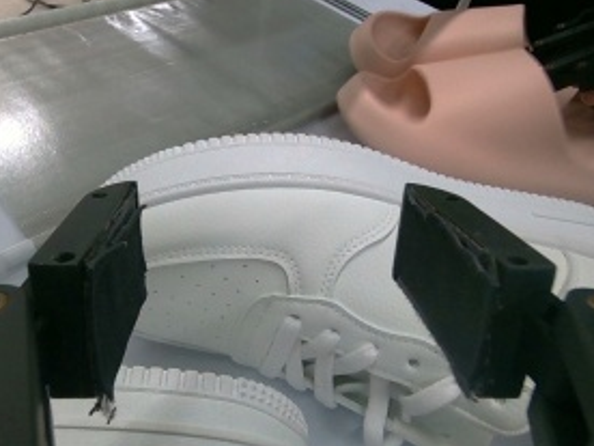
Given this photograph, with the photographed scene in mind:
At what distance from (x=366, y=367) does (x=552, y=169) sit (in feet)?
0.799

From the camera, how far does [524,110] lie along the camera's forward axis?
32.8cm

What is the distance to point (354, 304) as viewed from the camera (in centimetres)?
18.0

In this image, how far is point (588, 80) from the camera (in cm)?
35.3

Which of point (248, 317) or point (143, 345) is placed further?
point (143, 345)

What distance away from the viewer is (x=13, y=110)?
12.85 inches

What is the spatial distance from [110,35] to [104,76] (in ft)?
0.241

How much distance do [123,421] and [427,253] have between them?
9.4 centimetres

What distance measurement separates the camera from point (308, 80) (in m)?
0.439

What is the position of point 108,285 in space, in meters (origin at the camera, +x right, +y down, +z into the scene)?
(-0.033, 0.011, 0.079)

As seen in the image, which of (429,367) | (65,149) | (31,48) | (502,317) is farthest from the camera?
(31,48)

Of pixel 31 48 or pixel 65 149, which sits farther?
pixel 31 48

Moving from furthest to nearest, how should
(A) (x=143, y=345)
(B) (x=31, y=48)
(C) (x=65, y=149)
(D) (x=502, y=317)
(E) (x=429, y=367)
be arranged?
(B) (x=31, y=48) → (C) (x=65, y=149) → (A) (x=143, y=345) → (E) (x=429, y=367) → (D) (x=502, y=317)

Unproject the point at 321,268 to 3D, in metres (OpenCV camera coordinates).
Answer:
(0.009, 0.017, 0.180)

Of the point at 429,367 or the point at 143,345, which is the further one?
the point at 143,345

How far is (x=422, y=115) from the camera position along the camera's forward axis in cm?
35.0

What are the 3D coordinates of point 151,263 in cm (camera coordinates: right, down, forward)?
(-5.7, 1.6, 17.7)

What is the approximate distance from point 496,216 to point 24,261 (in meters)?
0.242

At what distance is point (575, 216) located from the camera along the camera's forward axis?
23.4 cm

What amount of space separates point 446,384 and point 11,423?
159 millimetres

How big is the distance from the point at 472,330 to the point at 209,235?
0.367ft

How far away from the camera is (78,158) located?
0.307 m

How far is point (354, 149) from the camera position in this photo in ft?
0.676
